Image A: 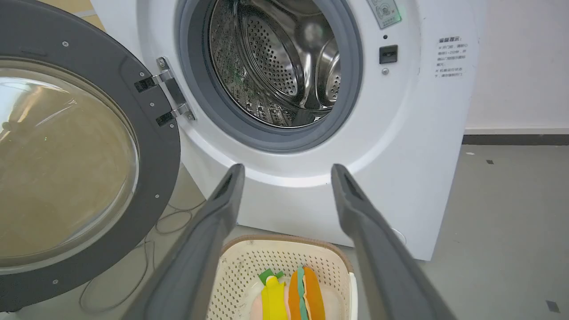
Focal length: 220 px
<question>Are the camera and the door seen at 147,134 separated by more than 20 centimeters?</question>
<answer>Yes.</answer>
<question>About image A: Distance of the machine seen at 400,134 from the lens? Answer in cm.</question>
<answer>Approximately 32.7 centimeters.</answer>
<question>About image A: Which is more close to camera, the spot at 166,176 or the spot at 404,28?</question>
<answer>The spot at 404,28.</answer>
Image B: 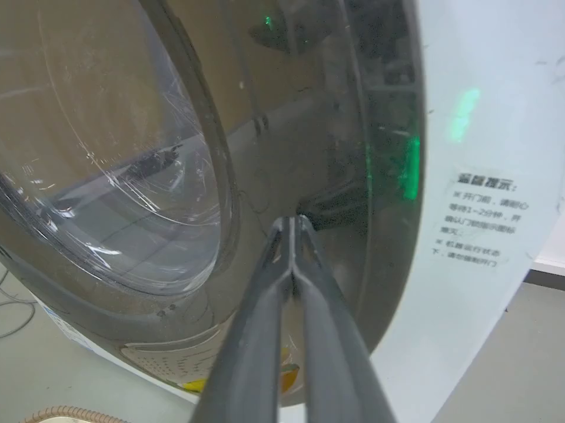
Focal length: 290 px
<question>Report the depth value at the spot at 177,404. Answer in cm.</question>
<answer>Approximately 49.8 centimeters.</answer>
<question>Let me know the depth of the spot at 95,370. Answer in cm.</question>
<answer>Approximately 54.5 centimeters.</answer>
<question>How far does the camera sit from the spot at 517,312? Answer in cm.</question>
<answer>Approximately 63.1 centimeters.</answer>
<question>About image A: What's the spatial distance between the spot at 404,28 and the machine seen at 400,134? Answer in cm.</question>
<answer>Approximately 14.1 centimeters.</answer>
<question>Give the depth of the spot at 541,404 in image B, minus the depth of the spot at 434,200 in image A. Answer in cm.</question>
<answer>9.8 centimeters.</answer>
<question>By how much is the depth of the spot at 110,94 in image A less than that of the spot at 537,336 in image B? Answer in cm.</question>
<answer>21.6 centimeters.</answer>
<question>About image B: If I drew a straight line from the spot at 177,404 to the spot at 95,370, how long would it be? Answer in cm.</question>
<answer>Approximately 18.3 centimeters.</answer>
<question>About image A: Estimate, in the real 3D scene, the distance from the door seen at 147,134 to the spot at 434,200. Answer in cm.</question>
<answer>Approximately 54.3 centimeters.</answer>
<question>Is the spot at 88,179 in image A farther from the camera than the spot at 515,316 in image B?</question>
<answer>No.</answer>
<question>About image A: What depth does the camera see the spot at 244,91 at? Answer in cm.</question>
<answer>Approximately 71.3 centimeters.</answer>
